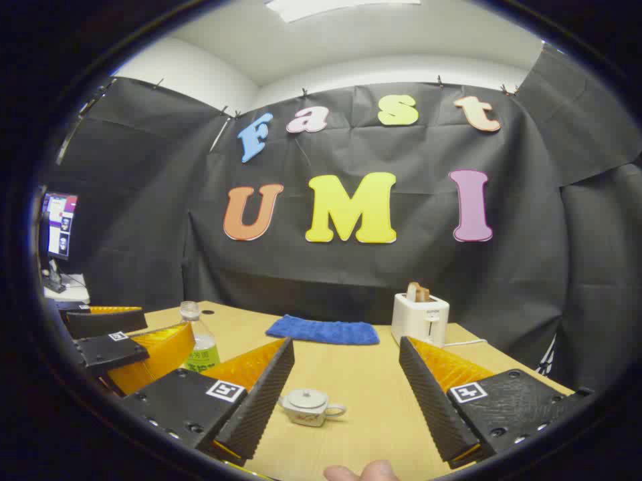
Input: At what distance from the camera does the soft blue cloth near 323,331 appear?
Output: 25.1 in, roughly.
Input: At what distance from the camera does the teapot near 310,406 appear?
Output: 8.1 in, roughly.
Input: At what distance from the camera does the boxy white toaster near 420,318 appear?
Output: 18.3 in, roughly.
